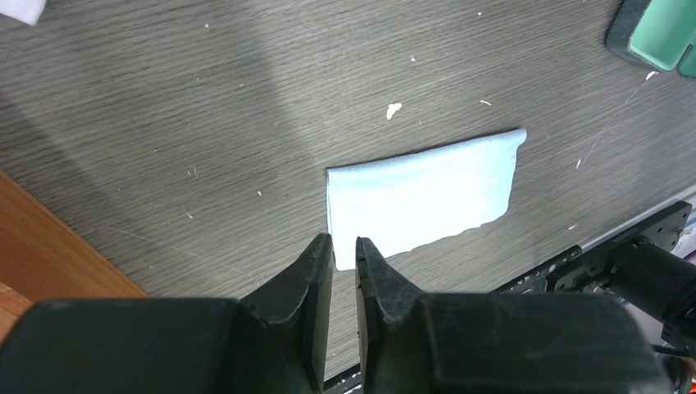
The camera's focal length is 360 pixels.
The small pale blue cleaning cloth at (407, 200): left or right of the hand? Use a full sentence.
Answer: The side of the gripper that the small pale blue cleaning cloth at (407, 200) is on is the right.
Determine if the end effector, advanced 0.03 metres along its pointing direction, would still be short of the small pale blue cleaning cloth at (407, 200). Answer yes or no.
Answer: yes
